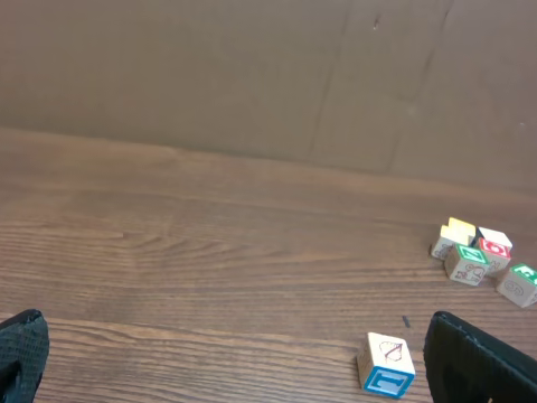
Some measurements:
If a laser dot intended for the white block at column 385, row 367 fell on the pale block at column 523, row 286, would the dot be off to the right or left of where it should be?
right
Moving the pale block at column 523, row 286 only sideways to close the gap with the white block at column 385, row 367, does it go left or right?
left
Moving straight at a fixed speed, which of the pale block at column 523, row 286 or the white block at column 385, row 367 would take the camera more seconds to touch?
the pale block
